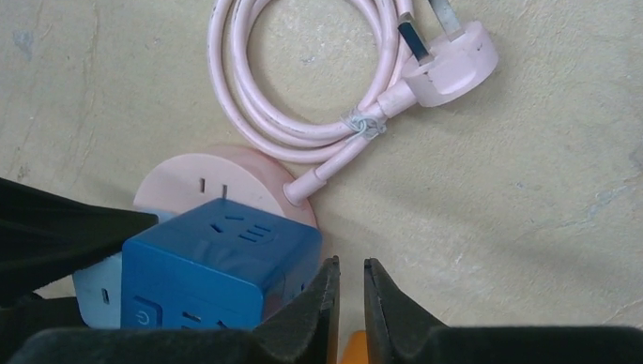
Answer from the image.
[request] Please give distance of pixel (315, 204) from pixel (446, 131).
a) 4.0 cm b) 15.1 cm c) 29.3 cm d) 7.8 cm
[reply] d) 7.8 cm
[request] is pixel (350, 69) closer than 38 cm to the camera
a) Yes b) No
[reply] a) Yes
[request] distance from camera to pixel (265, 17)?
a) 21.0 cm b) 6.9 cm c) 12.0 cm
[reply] a) 21.0 cm
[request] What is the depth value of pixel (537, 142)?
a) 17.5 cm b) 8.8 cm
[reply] a) 17.5 cm
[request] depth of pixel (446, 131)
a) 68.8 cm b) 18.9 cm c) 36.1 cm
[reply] b) 18.9 cm
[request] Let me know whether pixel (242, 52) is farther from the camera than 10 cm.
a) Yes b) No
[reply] a) Yes
